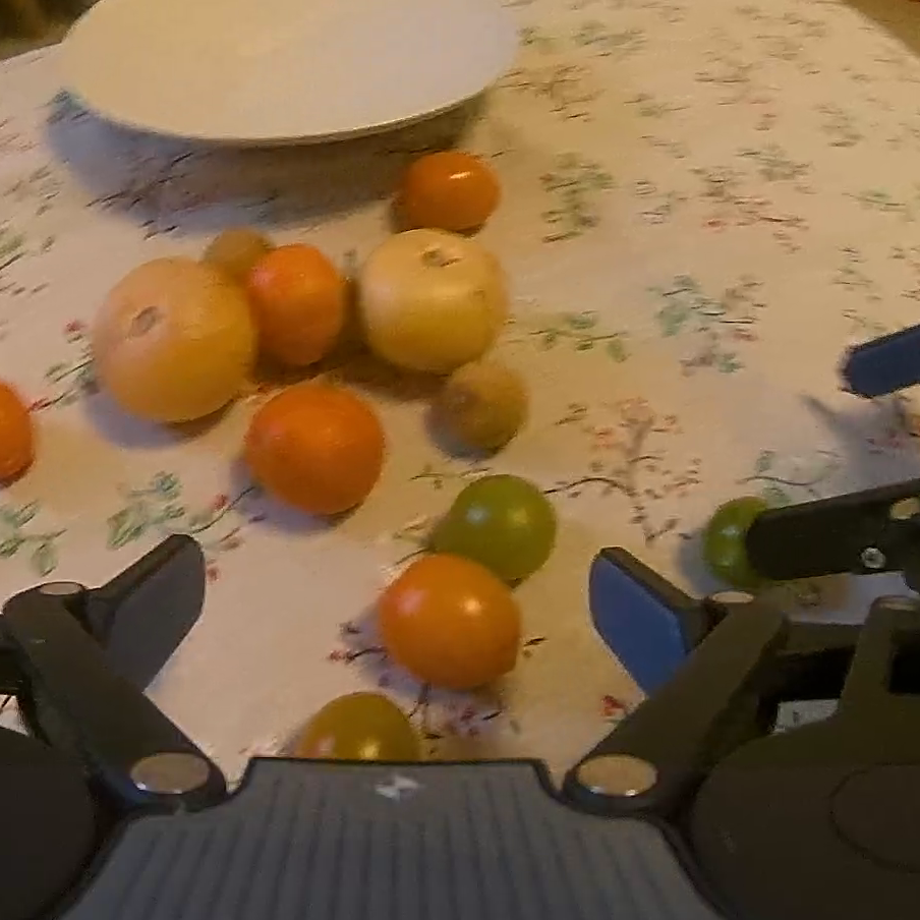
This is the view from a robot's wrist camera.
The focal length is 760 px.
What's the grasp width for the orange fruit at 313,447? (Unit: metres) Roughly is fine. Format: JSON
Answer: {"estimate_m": 0.04}
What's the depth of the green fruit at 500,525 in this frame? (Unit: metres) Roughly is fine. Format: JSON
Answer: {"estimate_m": 0.19}
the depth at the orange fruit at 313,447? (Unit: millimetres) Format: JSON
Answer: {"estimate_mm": 201}
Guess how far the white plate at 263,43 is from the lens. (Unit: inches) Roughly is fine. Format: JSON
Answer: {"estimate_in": 15}
